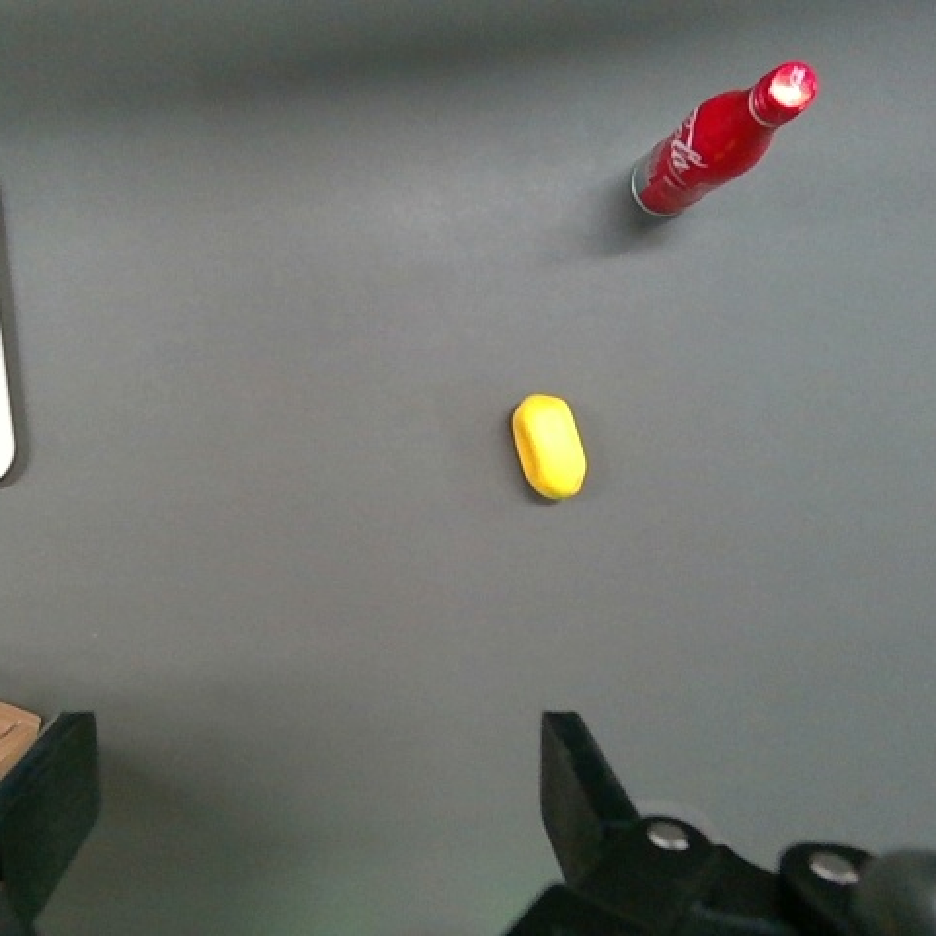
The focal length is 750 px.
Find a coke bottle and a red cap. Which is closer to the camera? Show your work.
Coke bottle: at (724, 137), depth ~ 45.1 cm
Red cap: at (784, 92), depth ~ 40.7 cm
Comparison: 40.7 < 45.1
Answer: red cap
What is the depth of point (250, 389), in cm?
59.8
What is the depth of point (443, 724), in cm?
62.1
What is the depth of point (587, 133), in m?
0.580
